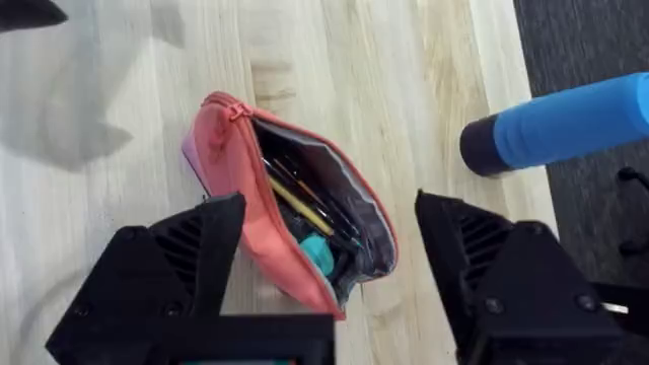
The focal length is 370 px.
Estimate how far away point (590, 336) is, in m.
0.115
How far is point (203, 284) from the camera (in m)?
0.154
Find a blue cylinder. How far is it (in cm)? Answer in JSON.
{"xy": [568, 126], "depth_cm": 35.6}
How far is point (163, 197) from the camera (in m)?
0.343
